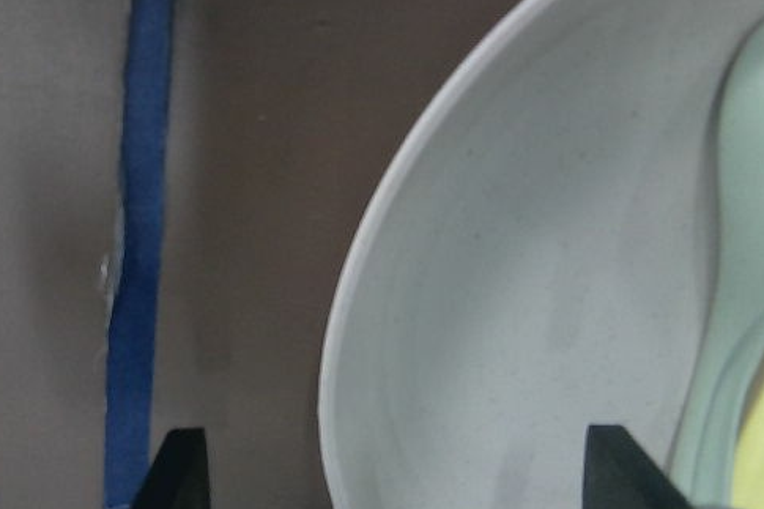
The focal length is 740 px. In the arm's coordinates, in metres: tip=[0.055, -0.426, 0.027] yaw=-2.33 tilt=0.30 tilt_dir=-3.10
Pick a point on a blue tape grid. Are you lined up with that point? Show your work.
Blue tape grid: at (147, 68)
Where the gripper would land: (385, 424)
Offset right in the picture ≈ -0.044 m
Offset up in the picture ≈ 0.080 m
Picture right, in the arm's axes = (cos(yaw), sin(yaw)) = (cos(-2.33), sin(-2.33)) = (-0.688, -0.725)
Picture up, in the arm's axes = (-sin(yaw), cos(yaw)) = (0.725, -0.688)
Move = offset right × picture right + offset up × picture up = -0.044 × (-0.688, -0.725) + 0.080 × (0.725, -0.688) = (0.088, -0.023) m
Goal = tip + move = (0.055, -0.426) + (0.088, -0.023) = (0.143, -0.449) m
Length of the move = √(0.088² + (-0.023)²) = 0.091 m
Lined up (within 0.02 m)? 0.091 ≥ 0.02, so no
